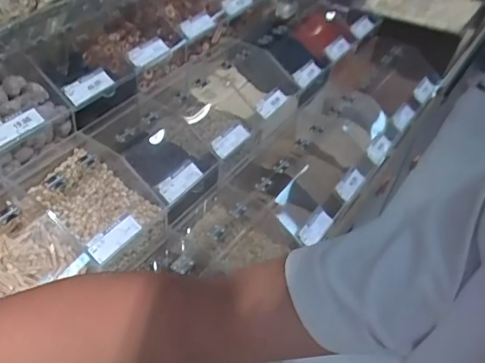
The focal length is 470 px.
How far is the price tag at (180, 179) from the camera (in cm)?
85.8
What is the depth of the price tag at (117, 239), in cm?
76.1
